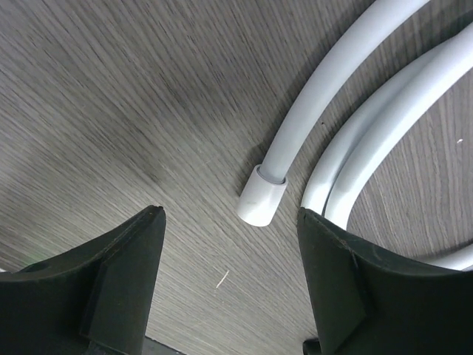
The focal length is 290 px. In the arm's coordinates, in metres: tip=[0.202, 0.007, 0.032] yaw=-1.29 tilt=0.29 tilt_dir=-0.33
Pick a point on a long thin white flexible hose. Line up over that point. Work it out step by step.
Long thin white flexible hose: at (330, 163)
Spot straight below the gripper: (223, 186)
Error right in the image ~ 0.056 m
Error up in the image ~ 0.018 m
Image right, in the arm's axes = (cos(yaw), sin(yaw)) = (cos(-1.29), sin(-1.29)) = (0.277, -0.961)
Image up, in the arm's axes = (-sin(yaw), cos(yaw)) = (0.961, 0.277)
Move = error right * image right + error up * image up = 0.056 * (0.277, -0.961) + 0.018 * (0.961, 0.277) = (0.033, -0.049) m
Target = tip + move = (0.202, 0.007) + (0.033, -0.049) = (0.235, -0.042) m
Distance to move = sqrt(0.033**2 + (-0.049)**2) = 0.059 m
Lined up already (within 0.02 m)? 0.059 >= 0.02, so no
